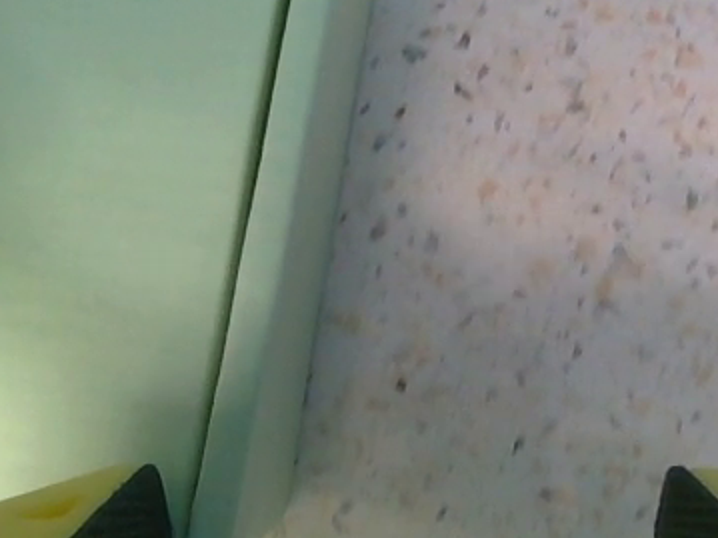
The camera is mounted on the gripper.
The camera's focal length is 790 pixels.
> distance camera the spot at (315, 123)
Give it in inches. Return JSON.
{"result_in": 4.4}
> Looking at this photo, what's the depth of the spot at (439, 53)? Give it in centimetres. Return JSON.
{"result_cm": 14.5}
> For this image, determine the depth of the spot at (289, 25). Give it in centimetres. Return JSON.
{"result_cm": 11.0}
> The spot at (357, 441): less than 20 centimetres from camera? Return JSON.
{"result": true}
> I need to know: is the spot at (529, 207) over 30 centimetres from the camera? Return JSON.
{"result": false}
